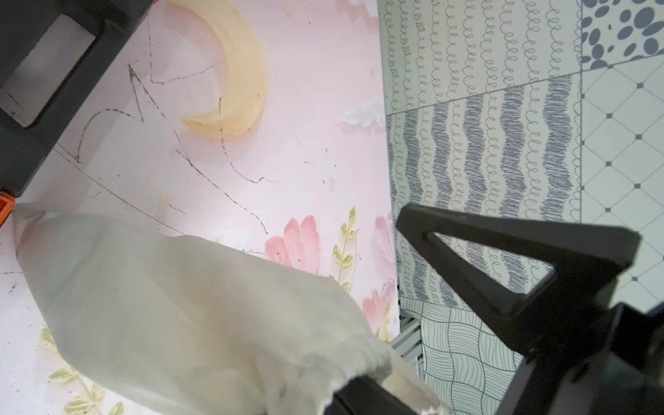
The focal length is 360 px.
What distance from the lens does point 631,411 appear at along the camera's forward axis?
103mm

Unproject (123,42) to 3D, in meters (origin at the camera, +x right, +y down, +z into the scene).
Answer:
(-0.171, -0.126, 0.280)

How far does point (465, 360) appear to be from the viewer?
734 mm

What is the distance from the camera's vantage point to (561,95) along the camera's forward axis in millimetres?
582

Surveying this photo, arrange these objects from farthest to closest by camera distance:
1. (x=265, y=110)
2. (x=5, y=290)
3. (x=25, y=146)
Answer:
(x=265, y=110), (x=5, y=290), (x=25, y=146)

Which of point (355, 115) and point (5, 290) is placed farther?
point (355, 115)

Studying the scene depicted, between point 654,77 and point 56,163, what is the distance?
0.68 metres

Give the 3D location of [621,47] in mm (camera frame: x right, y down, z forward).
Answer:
(359, -188, 539)

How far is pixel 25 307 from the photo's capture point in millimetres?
258

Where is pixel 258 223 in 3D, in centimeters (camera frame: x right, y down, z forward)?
(-9.6, 1.9, 45.2)

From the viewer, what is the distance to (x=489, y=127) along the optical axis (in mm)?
646

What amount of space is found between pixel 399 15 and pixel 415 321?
1.826 feet

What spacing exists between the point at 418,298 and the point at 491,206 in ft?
0.76

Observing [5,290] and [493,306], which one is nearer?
[493,306]

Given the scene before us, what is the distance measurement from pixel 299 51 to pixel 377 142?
0.21 metres

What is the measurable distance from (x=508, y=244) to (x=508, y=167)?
1.744 feet

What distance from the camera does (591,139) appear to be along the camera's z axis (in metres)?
0.57

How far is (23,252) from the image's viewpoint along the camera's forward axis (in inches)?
9.30

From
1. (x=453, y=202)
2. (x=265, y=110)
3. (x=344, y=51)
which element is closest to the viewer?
(x=265, y=110)

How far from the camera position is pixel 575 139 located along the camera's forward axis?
0.58 meters

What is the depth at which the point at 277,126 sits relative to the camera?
477 millimetres

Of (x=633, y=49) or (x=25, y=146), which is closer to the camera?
(x=25, y=146)

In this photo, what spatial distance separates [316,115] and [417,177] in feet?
0.93
